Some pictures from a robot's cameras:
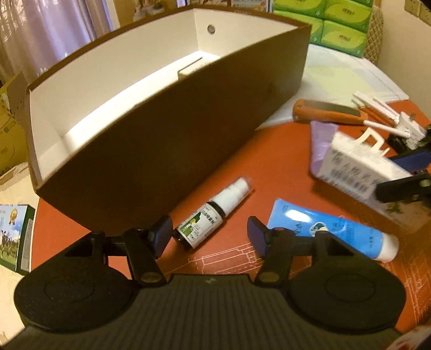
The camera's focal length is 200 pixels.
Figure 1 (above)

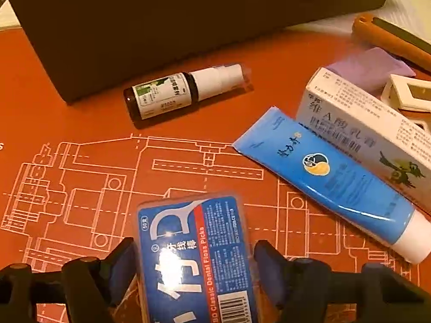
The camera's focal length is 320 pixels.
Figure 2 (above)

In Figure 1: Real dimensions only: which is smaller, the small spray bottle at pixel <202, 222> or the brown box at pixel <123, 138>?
the small spray bottle
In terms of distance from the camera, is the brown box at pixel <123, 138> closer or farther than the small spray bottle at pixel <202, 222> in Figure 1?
closer
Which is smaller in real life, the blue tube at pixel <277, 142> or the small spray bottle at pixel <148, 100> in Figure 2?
the small spray bottle
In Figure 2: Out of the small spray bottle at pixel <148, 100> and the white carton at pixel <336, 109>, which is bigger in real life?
the white carton
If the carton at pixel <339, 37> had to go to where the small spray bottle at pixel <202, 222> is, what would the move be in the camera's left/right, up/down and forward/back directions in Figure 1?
left 0.342 m, down 0.393 m, back 0.193 m
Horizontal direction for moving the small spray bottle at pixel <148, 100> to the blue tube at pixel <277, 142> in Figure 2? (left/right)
right
